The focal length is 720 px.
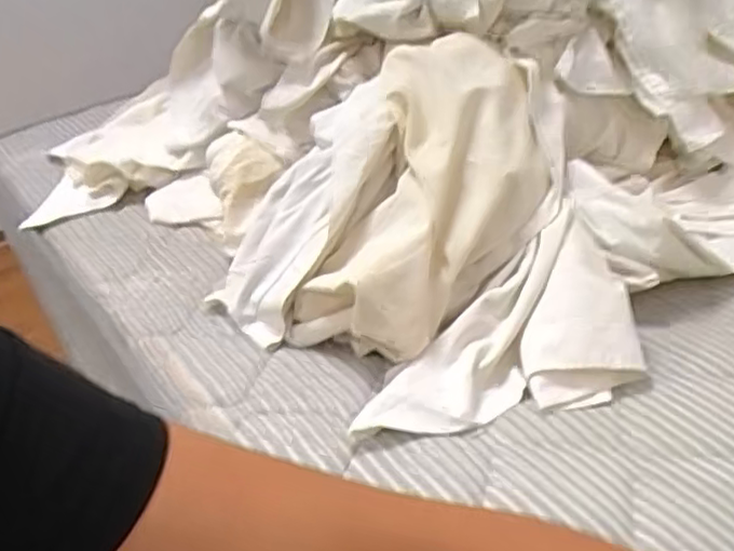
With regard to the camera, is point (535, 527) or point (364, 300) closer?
point (535, 527)

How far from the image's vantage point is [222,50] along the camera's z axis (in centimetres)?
103.9

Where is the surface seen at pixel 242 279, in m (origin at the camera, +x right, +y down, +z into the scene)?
(-0.131, 0.004, 0.753)

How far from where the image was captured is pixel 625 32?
0.88 meters

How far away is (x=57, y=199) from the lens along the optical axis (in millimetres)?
1139

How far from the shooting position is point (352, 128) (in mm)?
751

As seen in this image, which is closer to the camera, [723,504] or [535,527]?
[535,527]

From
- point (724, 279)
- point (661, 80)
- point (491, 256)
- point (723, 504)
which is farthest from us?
point (661, 80)

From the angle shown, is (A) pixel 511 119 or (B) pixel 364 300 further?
(A) pixel 511 119

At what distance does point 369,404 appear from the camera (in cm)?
60.1

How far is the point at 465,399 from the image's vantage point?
1.987 ft

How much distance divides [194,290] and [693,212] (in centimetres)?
60.3

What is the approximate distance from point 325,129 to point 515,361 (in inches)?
12.70

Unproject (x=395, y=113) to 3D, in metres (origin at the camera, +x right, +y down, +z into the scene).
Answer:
(0.029, -0.165, 0.732)

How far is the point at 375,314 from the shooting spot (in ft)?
2.04

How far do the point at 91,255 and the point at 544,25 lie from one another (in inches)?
25.37

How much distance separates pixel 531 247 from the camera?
0.70m

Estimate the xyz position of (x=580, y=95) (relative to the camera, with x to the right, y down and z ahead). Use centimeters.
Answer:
(26.2, -22.1, 87.9)

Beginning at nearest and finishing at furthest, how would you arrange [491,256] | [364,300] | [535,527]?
1. [535,527]
2. [364,300]
3. [491,256]

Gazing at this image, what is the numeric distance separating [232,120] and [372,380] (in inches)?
17.82

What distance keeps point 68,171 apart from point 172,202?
8.55 inches

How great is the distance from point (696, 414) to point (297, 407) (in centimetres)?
34.1

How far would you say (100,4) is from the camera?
124.7 cm
